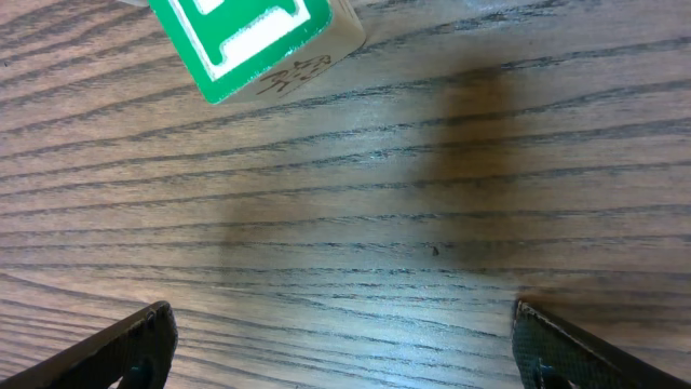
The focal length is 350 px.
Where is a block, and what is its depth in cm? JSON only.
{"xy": [255, 44], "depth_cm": 6.3}
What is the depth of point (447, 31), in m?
0.082
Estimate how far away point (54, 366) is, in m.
0.060
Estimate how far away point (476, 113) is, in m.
0.086
